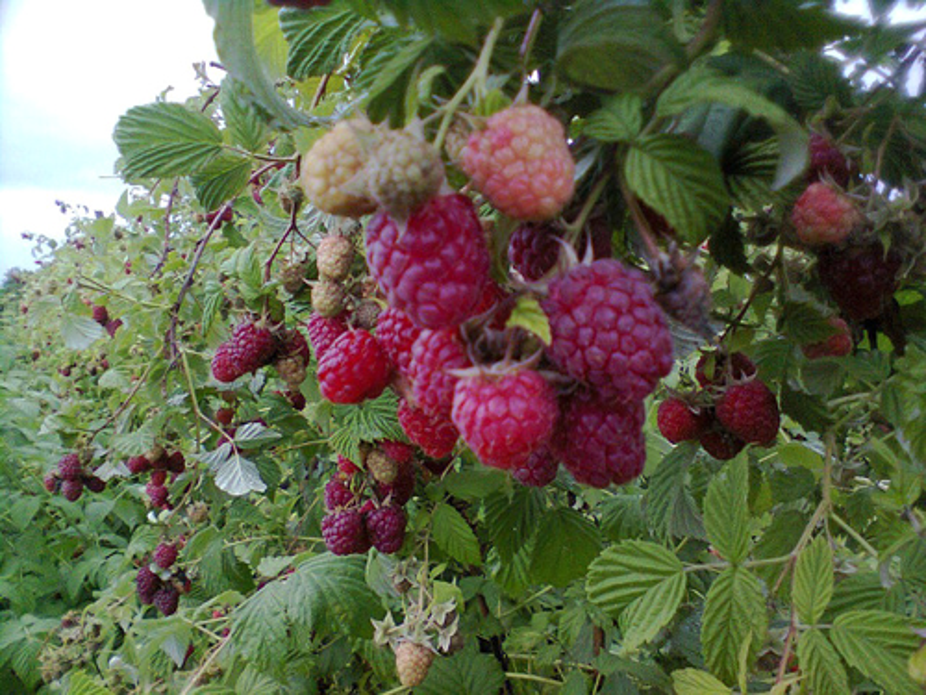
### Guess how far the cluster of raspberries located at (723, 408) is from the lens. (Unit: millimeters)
254

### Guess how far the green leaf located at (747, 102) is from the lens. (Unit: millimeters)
146

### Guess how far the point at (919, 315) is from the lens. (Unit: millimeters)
261

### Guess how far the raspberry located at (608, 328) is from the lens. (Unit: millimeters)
158

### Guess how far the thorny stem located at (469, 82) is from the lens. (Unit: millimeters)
156

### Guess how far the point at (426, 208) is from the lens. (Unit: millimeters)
154

